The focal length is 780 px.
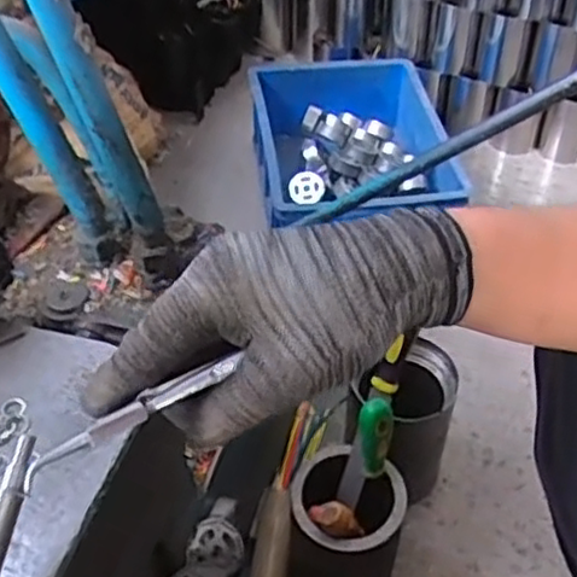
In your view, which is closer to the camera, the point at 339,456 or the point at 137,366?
the point at 137,366

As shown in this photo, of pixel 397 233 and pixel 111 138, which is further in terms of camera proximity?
pixel 111 138

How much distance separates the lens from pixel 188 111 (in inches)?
61.00

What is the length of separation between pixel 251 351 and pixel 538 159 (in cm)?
118.6

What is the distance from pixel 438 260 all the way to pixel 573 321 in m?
0.081

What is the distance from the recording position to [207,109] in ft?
5.097

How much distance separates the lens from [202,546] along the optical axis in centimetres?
62.8

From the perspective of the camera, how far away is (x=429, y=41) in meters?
1.457

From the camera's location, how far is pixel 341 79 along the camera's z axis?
55.58 inches

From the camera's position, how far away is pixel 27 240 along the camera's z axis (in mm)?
745

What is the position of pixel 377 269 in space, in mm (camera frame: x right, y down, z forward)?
(39, -8, 338)

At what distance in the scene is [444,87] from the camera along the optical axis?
55.95 inches

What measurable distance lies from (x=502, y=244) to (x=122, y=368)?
180 mm

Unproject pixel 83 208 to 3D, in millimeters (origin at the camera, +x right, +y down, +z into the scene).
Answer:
(-169, -67, 658)

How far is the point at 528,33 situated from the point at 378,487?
33.64 inches

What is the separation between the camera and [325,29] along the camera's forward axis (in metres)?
1.552

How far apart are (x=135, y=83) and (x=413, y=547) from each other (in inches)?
39.04

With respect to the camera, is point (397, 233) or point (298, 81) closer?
point (397, 233)

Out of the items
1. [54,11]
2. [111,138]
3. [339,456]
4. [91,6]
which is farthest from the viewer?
[91,6]

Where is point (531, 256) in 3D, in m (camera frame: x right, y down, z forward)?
(0.114, -0.015, 0.358)

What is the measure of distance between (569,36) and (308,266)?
111.4 centimetres

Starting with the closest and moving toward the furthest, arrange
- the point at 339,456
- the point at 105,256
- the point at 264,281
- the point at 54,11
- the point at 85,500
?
the point at 264,281 < the point at 85,500 < the point at 54,11 < the point at 105,256 < the point at 339,456

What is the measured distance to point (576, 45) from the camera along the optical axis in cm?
129.7
